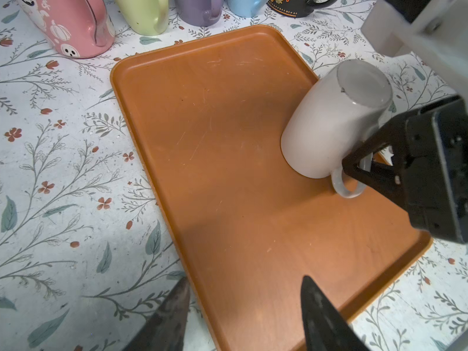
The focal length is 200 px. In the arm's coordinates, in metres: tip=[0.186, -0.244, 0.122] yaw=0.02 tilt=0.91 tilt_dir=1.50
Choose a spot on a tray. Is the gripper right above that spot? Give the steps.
Tray: pixel (222, 166)
Going straight down, the gripper lands at: (230, 282)
Gap right in the image ≈ -0.013 m
Gap up in the image ≈ 0.115 m
Image right, in the arm's axes = (cos(yaw), sin(yaw)) = (cos(0.02), sin(0.02)) = (1.000, 0.020)
Image up, in the arm's axes = (-sin(yaw), cos(yaw)) = (-0.020, 1.000)
Move = gap right × image right + gap up × image up = -0.013 × (1.000, 0.020) + 0.115 × (-0.020, 1.000) = (-0.015, 0.115) m
Target = tip + move = (0.186, -0.244) + (-0.015, 0.115) = (0.171, -0.129) m
Length of the move = √((-0.015)² + 0.115²) = 0.116 m
Lined up (within 0.02 m)? 0.116 ≥ 0.02, so no
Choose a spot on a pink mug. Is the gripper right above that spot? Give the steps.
Pink mug: pixel (79, 27)
Going straight down, the gripper lands at: (230, 282)
Gap right in the image ≈ -0.195 m
Gap up in the image ≈ 0.264 m
Image right, in the arm's axes = (cos(yaw), sin(yaw)) = (cos(0.02), sin(0.02)) = (1.000, 0.020)
Image up, in the arm's axes = (-sin(yaw), cos(yaw)) = (-0.020, 1.000)
Move = gap right × image right + gap up × image up = -0.195 × (1.000, 0.020) + 0.264 × (-0.020, 1.000) = (-0.200, 0.260) m
Target = tip + move = (0.186, -0.244) + (-0.200, 0.260) = (-0.014, 0.016) m
Length of the move = √((-0.200)² + 0.260²) = 0.328 m
Lined up (within 0.02 m)? 0.328 ≥ 0.02, so no
